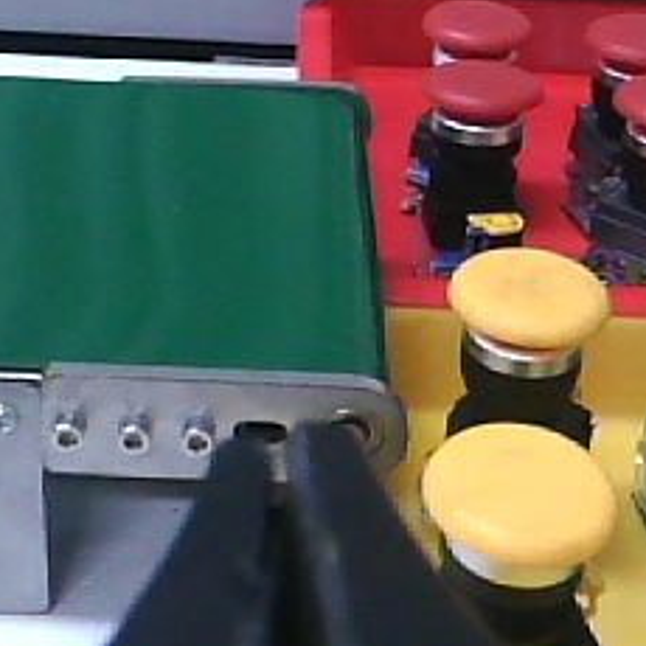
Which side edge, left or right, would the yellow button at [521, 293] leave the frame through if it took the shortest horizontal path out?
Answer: Right.
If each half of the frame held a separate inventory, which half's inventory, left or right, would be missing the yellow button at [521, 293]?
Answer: Left.
